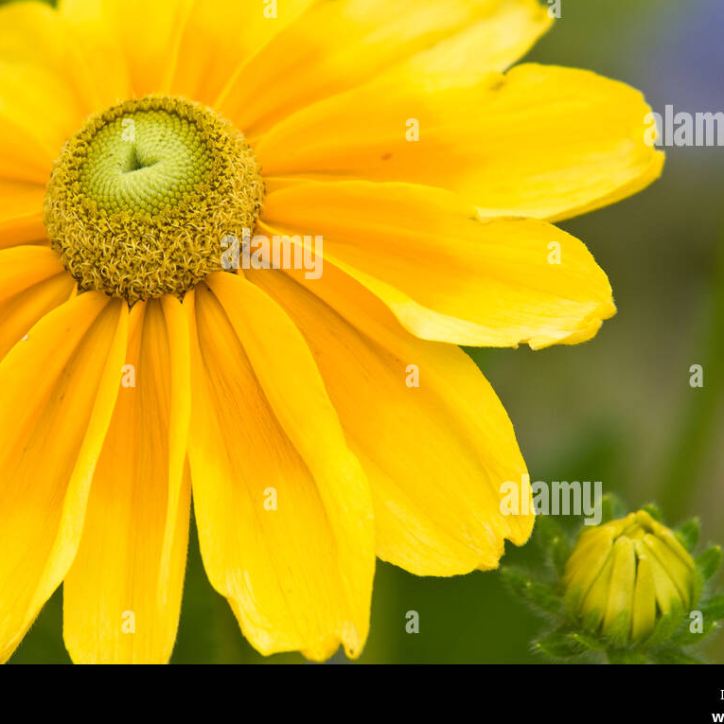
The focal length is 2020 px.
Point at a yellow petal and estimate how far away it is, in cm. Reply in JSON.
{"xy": [480, 138], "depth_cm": 21.1}
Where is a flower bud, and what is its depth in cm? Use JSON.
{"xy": [628, 578], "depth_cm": 20.4}
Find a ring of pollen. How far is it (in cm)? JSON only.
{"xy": [150, 196], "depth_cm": 20.5}
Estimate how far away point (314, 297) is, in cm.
21.0
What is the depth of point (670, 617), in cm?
20.7
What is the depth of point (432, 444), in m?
0.200
